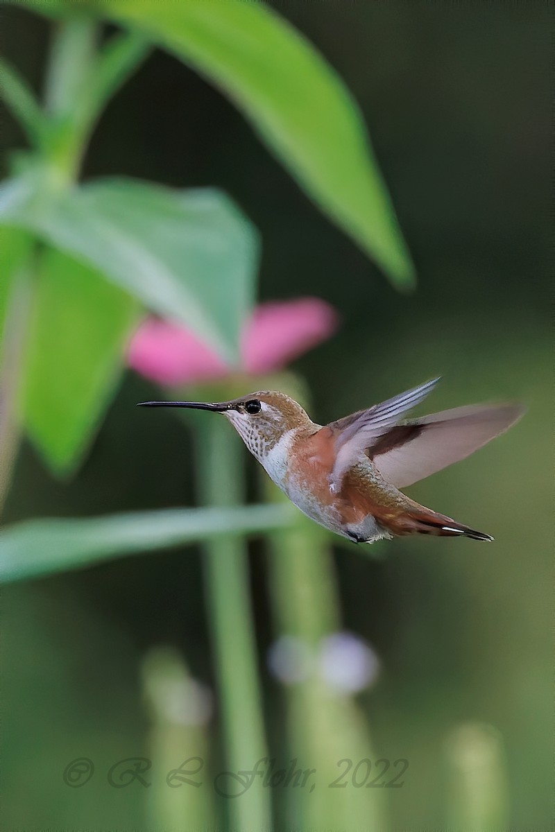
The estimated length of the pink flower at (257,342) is 6 cm.
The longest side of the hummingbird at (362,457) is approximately 8 cm.
